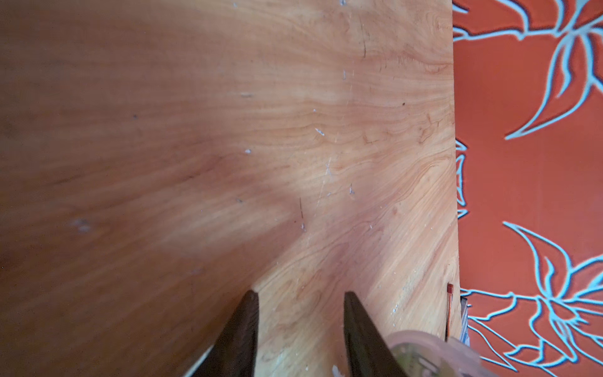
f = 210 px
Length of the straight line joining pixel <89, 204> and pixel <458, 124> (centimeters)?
55.0
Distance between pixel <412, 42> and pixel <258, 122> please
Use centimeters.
21.9
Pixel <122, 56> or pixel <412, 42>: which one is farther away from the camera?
pixel <412, 42>
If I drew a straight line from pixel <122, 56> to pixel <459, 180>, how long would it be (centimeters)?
56.6
